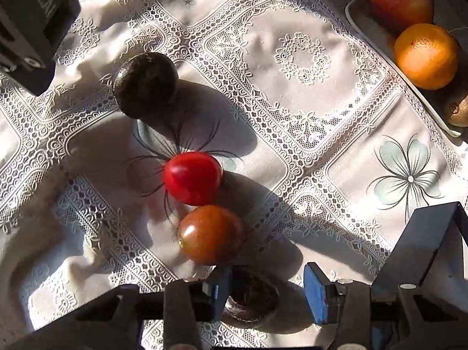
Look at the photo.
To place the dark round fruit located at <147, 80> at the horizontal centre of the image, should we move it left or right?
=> right
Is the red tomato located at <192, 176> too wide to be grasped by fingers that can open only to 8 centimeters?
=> nope
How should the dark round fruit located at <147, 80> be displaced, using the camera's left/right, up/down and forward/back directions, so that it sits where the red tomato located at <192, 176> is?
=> right: 2.7 centimeters, down: 5.6 centimeters and forward: 1.2 centimeters
